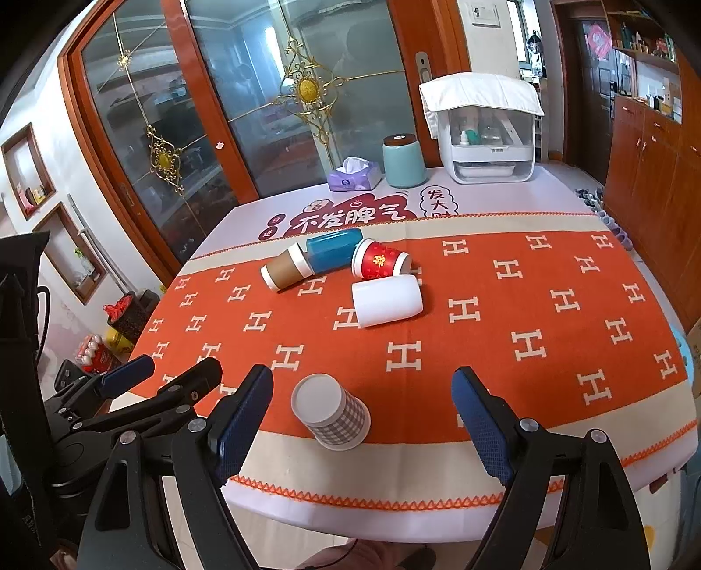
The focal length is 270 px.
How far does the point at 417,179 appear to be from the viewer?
69.3 cm

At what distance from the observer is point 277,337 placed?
43.9 cm

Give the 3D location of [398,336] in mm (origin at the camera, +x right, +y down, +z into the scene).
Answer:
(54, 52, 387)

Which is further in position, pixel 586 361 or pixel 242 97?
pixel 242 97

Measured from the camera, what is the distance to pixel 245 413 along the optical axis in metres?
0.087

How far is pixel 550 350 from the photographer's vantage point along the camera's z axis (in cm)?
30.2

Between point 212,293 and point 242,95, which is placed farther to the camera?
point 242,95

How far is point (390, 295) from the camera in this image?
0.374 meters

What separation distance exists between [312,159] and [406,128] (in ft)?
1.151

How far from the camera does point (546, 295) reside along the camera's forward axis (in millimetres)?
362

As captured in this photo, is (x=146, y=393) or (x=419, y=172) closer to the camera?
(x=146, y=393)

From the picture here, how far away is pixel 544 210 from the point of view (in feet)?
1.686

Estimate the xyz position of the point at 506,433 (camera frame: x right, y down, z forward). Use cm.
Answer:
(4.8, 4.4, 7.2)

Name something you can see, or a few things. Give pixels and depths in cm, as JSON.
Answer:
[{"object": "orange patterned cloth", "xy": [526, 316], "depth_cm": 35.1}, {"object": "grey-checked paper cup", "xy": [333, 412], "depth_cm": 24.1}]

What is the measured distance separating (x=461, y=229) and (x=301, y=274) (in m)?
0.337

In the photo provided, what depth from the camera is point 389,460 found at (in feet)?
0.887

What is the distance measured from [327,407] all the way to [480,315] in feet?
0.857

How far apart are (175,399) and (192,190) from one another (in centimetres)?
124.5
